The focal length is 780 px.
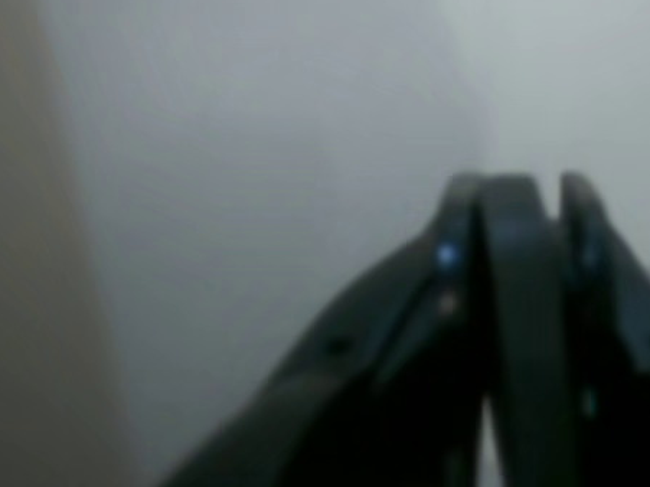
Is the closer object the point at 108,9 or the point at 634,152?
the point at 634,152

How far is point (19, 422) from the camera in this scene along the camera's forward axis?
36.4 centimetres

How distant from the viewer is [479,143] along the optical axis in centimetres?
19.0

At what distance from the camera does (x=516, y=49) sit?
17.8 centimetres

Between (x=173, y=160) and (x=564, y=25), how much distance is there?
0.445ft

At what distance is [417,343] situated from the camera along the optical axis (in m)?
0.087

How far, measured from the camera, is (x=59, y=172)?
295 mm

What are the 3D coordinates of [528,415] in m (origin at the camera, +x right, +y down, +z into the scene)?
(0.023, 0.020, 0.087)

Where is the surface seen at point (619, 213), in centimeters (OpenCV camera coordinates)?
(6.8, -0.7, 17.3)

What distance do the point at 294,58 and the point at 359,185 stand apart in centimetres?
3.8

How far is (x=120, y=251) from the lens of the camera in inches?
11.40

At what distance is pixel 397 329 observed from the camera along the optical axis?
8.7cm

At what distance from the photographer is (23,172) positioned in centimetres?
30.7

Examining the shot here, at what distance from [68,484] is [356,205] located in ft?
0.697

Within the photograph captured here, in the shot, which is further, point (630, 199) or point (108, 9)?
point (108, 9)

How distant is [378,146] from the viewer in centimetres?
21.0

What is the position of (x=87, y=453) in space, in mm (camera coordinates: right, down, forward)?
(-92, 85, 344)

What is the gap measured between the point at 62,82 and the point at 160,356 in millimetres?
97

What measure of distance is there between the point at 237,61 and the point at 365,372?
0.166 m

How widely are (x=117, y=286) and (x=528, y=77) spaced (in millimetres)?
175
